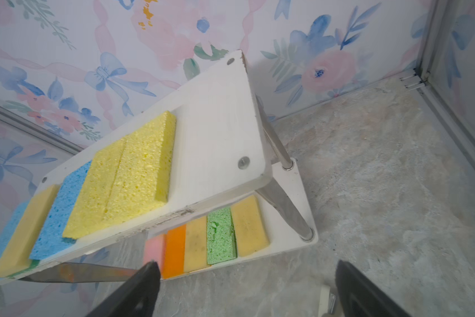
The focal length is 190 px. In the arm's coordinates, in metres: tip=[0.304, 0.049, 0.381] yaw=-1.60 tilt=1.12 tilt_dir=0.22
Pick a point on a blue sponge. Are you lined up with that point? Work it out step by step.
Blue sponge: at (50, 244)
Where the gripper would land, going straight down: (332, 295)
Error right in the image ≈ -0.292 m
Error up in the image ≈ 0.040 m
Image right, in the arm's axes = (cos(yaw), sin(yaw)) = (cos(-1.60), sin(-1.60)) = (-0.029, -1.000)
Image up, in the arm's axes = (-sin(yaw), cos(yaw)) = (1.000, -0.029)
Move = error right · image right + error up · image up = -0.292 · (-0.029, -1.000) + 0.040 · (1.000, -0.029) = (0.048, 0.291) m
Target = tip + move = (0.304, 0.049) + (0.048, 0.291) = (0.352, 0.340) m
Length of the move = √(0.048² + 0.291²) = 0.295 m
Lined up (within 0.02 m)? 0.295 ≥ 0.02, so no
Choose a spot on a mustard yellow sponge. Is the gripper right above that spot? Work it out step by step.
Mustard yellow sponge: at (139, 193)
Where the gripper would land, going straight down: (332, 295)
Error right in the image ≈ -0.131 m
Error up in the image ≈ 0.072 m
Image right, in the arm's axes = (cos(yaw), sin(yaw)) = (cos(-1.60), sin(-1.60)) = (-0.029, -1.000)
Image up, in the arm's axes = (-sin(yaw), cos(yaw)) = (1.000, -0.029)
Move = error right · image right + error up · image up = -0.131 · (-0.029, -1.000) + 0.072 · (1.000, -0.029) = (0.076, 0.129) m
Target = tip + move = (0.304, 0.049) + (0.076, 0.129) = (0.380, 0.178) m
Length of the move = √(0.076² + 0.129²) = 0.150 m
Lined up (within 0.02 m)? 0.150 ≥ 0.02, so no
